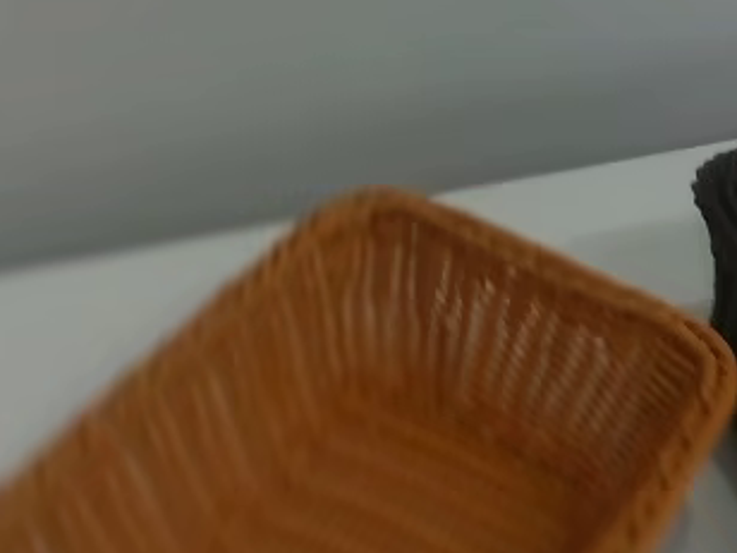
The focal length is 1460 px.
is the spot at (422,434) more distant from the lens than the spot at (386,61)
no

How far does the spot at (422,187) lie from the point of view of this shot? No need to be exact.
about 88 cm

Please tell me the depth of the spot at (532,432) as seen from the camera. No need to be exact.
about 64 cm

